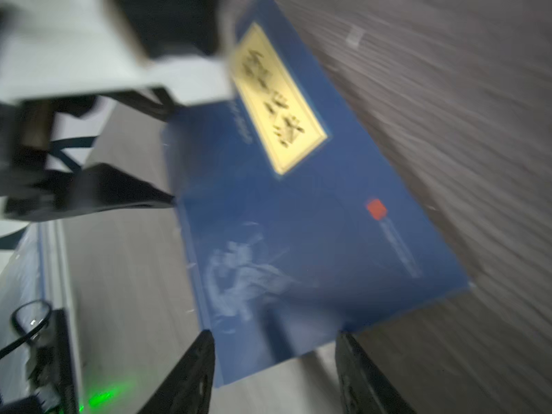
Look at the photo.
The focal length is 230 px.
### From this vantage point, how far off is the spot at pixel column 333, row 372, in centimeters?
about 10.0 cm

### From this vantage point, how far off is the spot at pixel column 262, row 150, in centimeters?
about 13.5 cm

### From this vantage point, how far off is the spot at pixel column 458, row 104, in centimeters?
about 9.6 cm

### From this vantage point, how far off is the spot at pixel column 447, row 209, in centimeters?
about 9.1 cm

